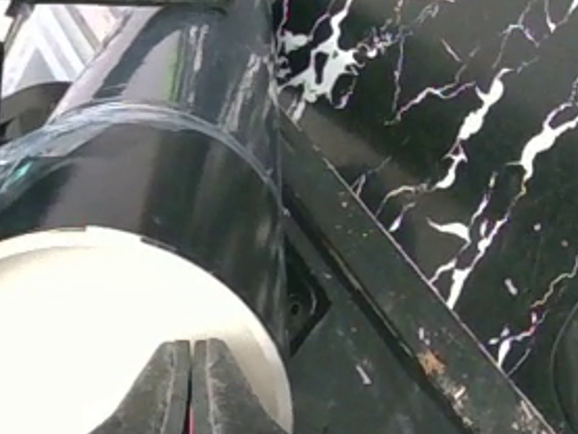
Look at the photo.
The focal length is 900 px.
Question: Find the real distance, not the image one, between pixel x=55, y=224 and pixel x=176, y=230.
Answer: About 2 cm, straight-line.

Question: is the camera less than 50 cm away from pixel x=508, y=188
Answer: Yes

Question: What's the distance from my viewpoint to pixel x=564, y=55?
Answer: Its depth is about 38 cm.

